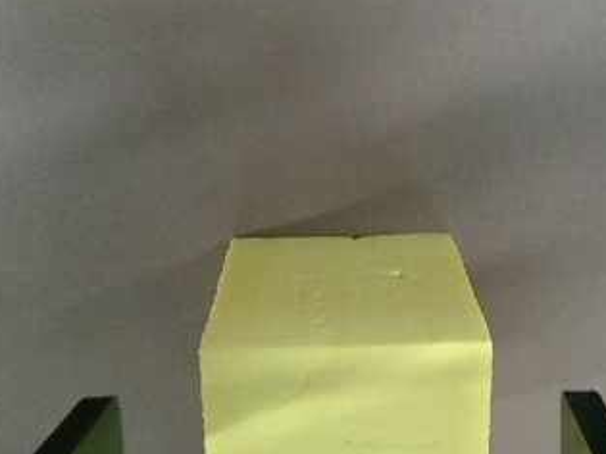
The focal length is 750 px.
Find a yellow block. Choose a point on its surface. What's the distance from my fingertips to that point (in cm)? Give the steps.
Where the fingertips would meet: pixel (342, 406), depth ≈ 16.4 cm
Yellow block: pixel (345, 354), depth ≈ 15.3 cm
Forward = object depth - fingertip depth = 15.3 - 16.4 = -1.1 cm
Right of the fingertips ≈ 0.1 cm
Down from the fingertips ≈ -1.5 cm
Total distance = √(forward² + right² + down²) = √((-1.1)² + 0.1² + (-1.5)²) = 1.9 cm
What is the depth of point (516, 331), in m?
0.22
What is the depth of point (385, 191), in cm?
20.6
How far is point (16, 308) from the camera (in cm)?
20.8
